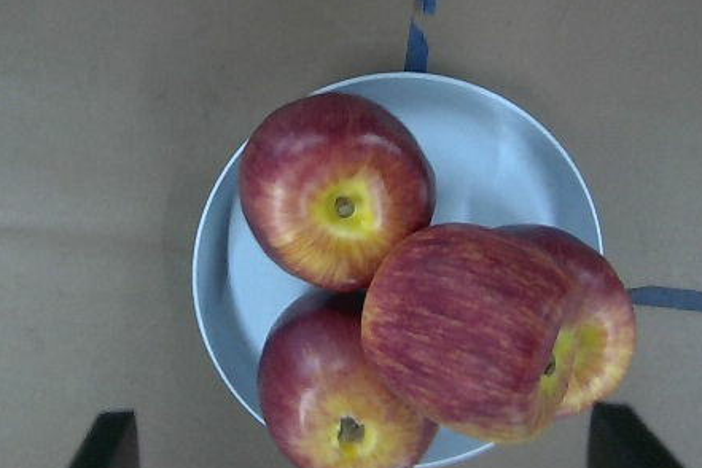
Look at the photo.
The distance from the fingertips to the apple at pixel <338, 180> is 12 centimetres.
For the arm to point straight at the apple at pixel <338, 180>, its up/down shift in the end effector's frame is 4 centimetres up.
